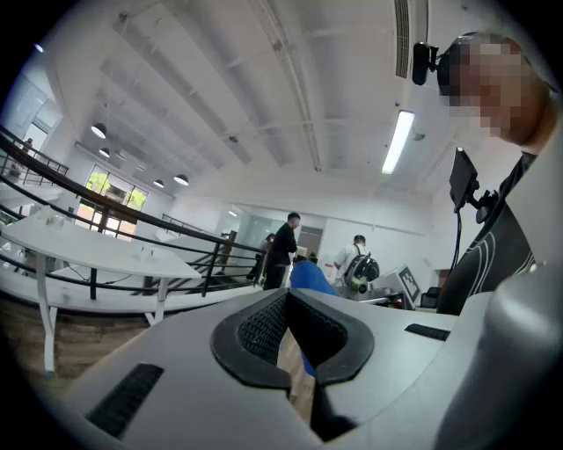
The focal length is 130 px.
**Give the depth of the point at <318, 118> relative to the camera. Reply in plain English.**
Maybe 2.1 m.

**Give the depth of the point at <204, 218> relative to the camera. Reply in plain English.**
Maybe 4.8 m.

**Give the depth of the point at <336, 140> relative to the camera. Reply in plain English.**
Maybe 2.5 m.

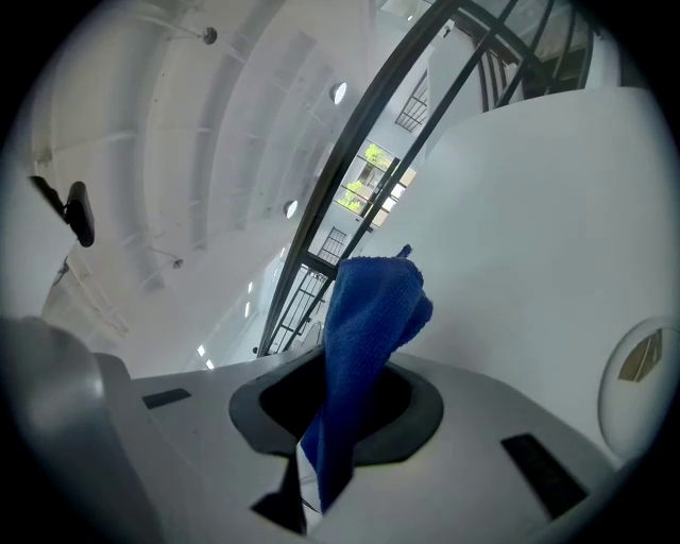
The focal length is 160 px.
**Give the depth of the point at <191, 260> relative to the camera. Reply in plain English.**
Maybe 3.0 m.

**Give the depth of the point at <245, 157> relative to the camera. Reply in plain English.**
Maybe 3.2 m.

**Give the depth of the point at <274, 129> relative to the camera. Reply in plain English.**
Maybe 3.3 m.

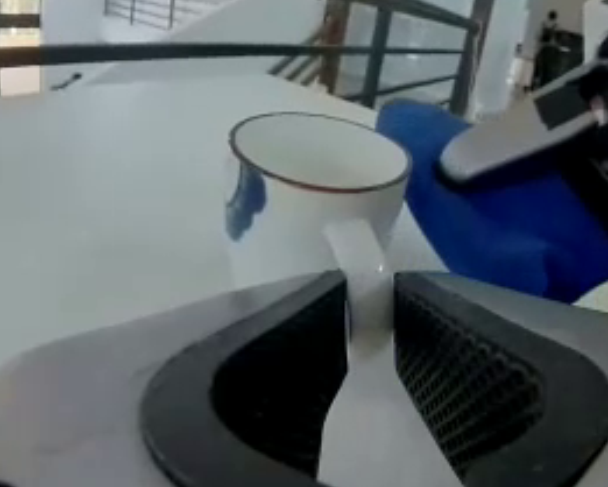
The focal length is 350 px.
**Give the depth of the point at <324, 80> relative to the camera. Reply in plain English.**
Maybe 3.5 m.

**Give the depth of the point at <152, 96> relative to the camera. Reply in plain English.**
Maybe 0.5 m.

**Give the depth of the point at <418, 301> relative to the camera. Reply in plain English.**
Maybe 0.1 m.

